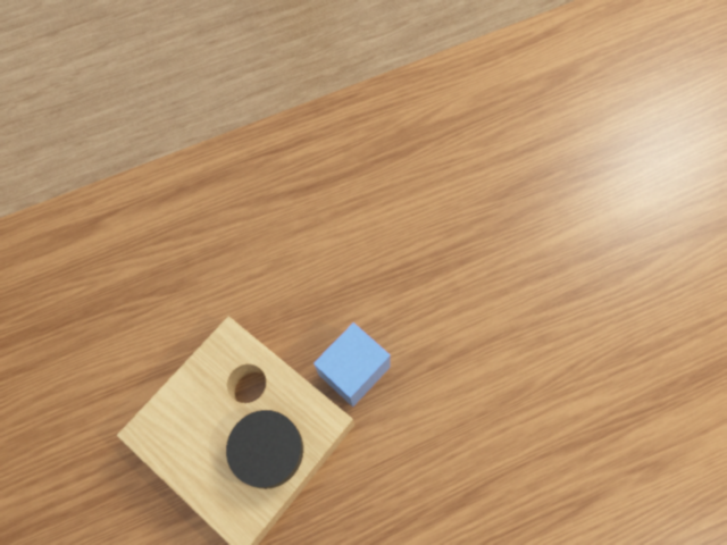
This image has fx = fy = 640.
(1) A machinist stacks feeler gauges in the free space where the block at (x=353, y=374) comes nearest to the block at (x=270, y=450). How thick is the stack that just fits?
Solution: 0.8 cm.
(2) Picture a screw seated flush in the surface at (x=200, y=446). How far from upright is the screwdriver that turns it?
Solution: 0 degrees.
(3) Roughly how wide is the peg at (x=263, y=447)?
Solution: 4.1 cm.
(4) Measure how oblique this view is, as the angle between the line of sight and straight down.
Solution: 23 degrees.
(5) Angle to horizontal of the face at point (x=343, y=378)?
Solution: 1 degree.
